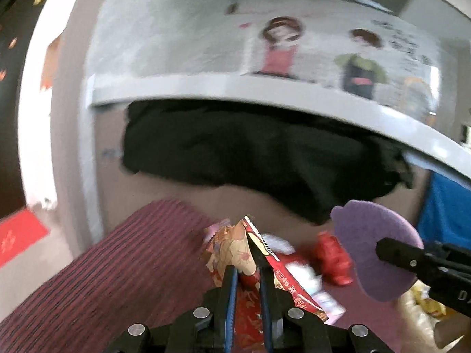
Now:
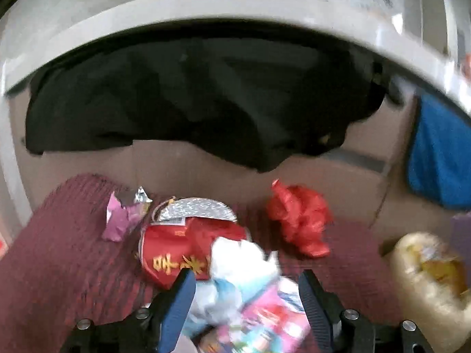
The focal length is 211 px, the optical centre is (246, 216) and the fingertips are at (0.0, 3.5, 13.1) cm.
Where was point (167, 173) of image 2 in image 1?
[243, 213]
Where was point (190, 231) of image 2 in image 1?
[268, 255]
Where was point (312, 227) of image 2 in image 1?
[344, 264]
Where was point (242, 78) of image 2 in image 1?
[310, 158]
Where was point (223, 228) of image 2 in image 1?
[290, 257]
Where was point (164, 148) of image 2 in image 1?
[245, 194]
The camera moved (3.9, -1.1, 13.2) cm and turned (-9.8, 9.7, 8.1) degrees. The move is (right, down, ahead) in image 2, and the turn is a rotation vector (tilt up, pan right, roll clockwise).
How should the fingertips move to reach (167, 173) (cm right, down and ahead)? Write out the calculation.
Same point in image 1: (243, 213)
Lens distortion: too large to triangulate
Estimated depth ~ 32.6 cm
Right of the camera ~ -13.2 cm
Down from the camera ~ -7.1 cm
From the fingertips = (right, down, depth) - fingertips = (-13.2, -7.1, 32.6) - (0.0, 3.5, 13.1) = (-13.2, -10.6, 19.5) cm
If I closed now, would that point be between the fingertips? no
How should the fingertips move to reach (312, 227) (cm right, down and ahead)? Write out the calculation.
Same point in image 1: (344, 264)
Lens distortion: too large to triangulate
Estimated depth ~ 23.6 cm
Right of the camera ~ 7.6 cm
Down from the camera ~ 1.2 cm
From the fingertips = (right, down, depth) - fingertips = (7.6, 1.2, 23.6) - (0.0, 3.5, 13.1) = (7.6, -2.3, 10.5) cm
If I closed now, would that point be between the fingertips? no
